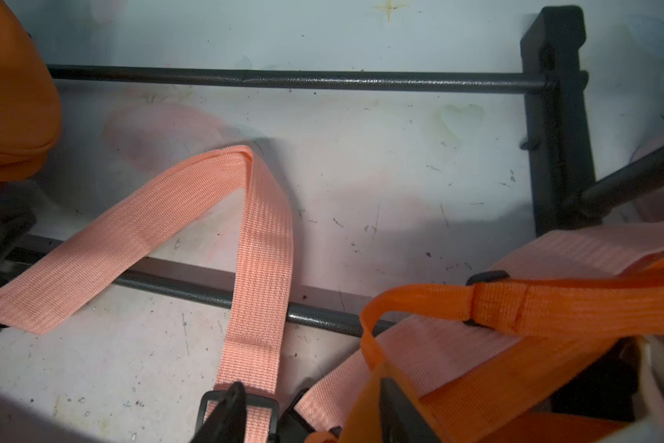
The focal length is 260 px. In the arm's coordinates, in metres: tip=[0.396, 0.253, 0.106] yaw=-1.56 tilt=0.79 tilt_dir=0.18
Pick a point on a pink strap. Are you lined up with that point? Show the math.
Pink strap: pixel (435, 348)
Spot straight below the gripper: (329, 364)
Gap right in the image ~ 0.059 m
Gap up in the image ~ 0.012 m
Image right, in the arm's axes = (cos(yaw), sin(yaw)) = (cos(-1.56), sin(-1.56)) = (0.011, -1.000)
Image up, in the arm's axes = (-sin(yaw), cos(yaw)) = (1.000, 0.011)
Move = gap right * image right + gap up * image up = 0.059 * (0.011, -1.000) + 0.012 * (1.000, 0.011) = (0.013, -0.059) m
New position = tip + move = (0.396, 0.253) + (0.013, -0.059) = (0.409, 0.194) m
Distance to move = sqrt(0.013**2 + (-0.059)**2) = 0.060 m
Lined up (within 0.02 m)? 0.060 >= 0.02, so no
